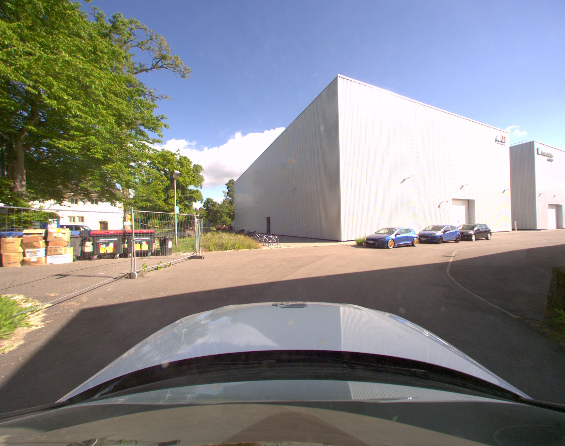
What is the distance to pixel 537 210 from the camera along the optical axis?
112ft

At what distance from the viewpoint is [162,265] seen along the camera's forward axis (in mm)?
8073

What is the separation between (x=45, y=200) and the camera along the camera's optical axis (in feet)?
35.1

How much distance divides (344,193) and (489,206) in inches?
951

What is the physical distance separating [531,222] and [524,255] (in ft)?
127

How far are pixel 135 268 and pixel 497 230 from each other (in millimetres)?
40284

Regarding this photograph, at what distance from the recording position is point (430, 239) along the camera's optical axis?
16.2 metres

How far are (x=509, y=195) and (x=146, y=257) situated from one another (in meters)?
44.2

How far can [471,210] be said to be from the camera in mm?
27263

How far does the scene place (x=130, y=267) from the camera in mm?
7814

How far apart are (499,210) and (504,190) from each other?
319 cm

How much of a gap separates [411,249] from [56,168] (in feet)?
69.9

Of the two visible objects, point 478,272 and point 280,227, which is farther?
point 280,227

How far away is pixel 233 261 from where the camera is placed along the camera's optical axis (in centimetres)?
867

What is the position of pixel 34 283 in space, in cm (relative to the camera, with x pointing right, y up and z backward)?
(-714, -173, -599)

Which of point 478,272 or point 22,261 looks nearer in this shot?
point 478,272

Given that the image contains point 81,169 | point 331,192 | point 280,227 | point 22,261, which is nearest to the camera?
point 22,261

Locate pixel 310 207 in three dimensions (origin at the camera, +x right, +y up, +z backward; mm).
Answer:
(2612, 1510, -22753)

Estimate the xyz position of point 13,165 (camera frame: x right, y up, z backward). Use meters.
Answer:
(-12.43, 2.51, -9.64)

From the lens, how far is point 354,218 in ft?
61.7

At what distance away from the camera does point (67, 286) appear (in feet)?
18.5

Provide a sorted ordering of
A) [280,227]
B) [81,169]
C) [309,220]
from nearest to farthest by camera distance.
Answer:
[81,169], [309,220], [280,227]
